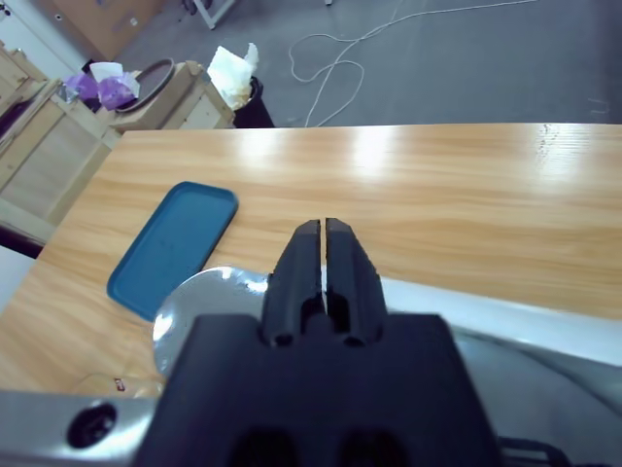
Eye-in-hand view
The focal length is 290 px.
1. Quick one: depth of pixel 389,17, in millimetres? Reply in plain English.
Pixel 389,17 is at a depth of 1846 millimetres.
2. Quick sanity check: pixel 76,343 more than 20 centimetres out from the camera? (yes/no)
Yes
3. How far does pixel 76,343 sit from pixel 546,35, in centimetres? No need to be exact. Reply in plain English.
The distance of pixel 546,35 from pixel 76,343 is about 215 centimetres.
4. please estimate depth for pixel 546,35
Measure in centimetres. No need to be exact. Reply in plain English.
Pixel 546,35 sits 139 centimetres from the camera.
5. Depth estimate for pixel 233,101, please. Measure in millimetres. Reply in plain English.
The distance between the lens and pixel 233,101 is 1538 millimetres.
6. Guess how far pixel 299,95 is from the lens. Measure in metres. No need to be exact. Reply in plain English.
Pixel 299,95 lies at roughly 1.77 metres from the camera.
